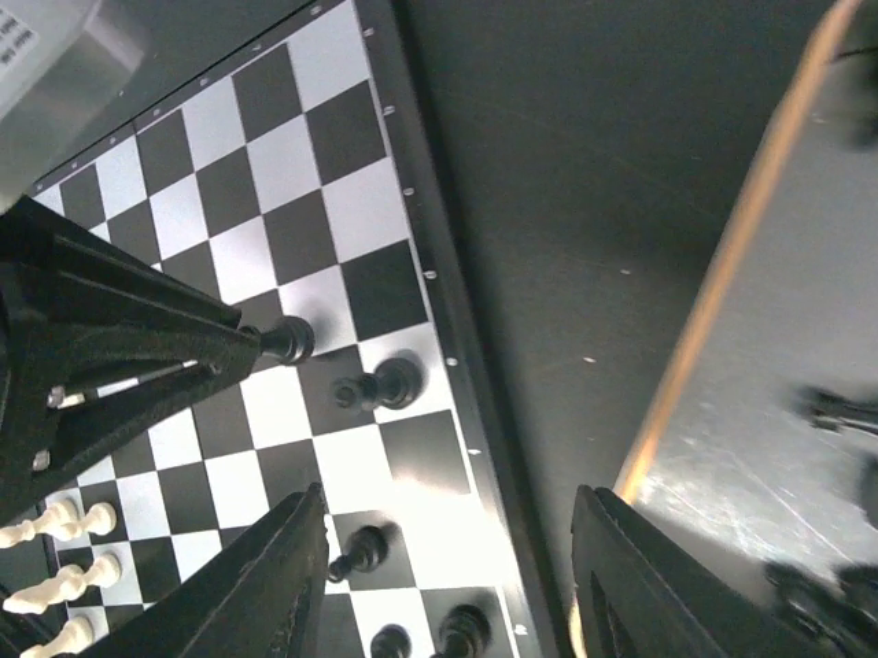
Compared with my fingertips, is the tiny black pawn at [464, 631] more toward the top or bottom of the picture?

bottom

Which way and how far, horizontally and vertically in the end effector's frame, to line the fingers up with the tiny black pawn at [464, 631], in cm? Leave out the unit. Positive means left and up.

(-0.7, -10.3)

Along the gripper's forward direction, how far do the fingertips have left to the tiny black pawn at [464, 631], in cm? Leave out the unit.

4.9

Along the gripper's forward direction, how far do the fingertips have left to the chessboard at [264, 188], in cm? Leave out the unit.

15.3

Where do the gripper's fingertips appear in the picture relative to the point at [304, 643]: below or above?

above

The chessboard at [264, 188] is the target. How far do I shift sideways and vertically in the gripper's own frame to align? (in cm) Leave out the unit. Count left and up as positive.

(7.6, 2.8)

